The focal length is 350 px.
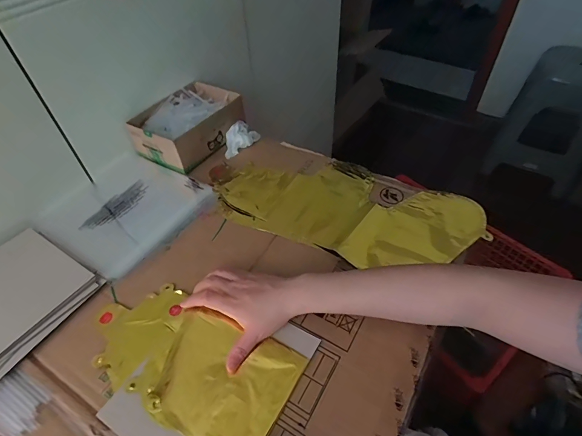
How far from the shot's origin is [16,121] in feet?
1.891

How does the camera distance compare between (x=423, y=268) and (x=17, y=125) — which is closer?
(x=423, y=268)

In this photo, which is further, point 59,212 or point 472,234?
point 59,212

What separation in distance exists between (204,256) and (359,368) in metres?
0.264

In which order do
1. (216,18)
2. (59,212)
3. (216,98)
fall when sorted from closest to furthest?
(59,212)
(216,98)
(216,18)

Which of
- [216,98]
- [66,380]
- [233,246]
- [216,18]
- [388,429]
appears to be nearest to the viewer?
[388,429]

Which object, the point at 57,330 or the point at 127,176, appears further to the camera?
the point at 127,176

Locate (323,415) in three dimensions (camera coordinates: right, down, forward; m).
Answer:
(0.034, 0.209, 0.373)

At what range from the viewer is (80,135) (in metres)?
0.597

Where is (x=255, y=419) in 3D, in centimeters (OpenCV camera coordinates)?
(-3.7, 21.1, 36.9)

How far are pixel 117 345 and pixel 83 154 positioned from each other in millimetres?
354

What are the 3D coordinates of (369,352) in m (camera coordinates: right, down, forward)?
(0.092, 0.159, 0.416)

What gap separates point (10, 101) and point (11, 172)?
11.5cm

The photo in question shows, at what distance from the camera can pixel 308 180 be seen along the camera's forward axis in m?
0.600

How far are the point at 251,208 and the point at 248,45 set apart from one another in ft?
1.637

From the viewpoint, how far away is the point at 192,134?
2.005 feet

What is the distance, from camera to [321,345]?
1.379ft

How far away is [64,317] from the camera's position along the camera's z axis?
44.9cm

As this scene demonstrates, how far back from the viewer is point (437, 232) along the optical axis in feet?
1.780

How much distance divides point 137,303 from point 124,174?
0.292 m

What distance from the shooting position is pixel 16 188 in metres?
0.603

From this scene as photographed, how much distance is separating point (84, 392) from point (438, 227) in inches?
20.31

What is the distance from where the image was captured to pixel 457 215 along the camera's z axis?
558 millimetres
